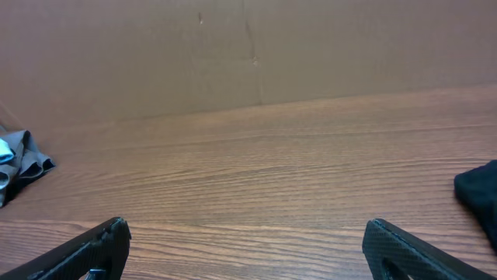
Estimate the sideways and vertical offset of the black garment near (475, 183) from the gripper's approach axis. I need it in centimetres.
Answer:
Right by 25 cm / down by 9 cm.
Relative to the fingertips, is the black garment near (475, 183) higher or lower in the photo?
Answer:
Higher.
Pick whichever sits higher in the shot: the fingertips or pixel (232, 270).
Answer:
The fingertips.
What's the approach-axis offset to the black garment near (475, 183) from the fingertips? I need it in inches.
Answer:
Approximately 6 in.
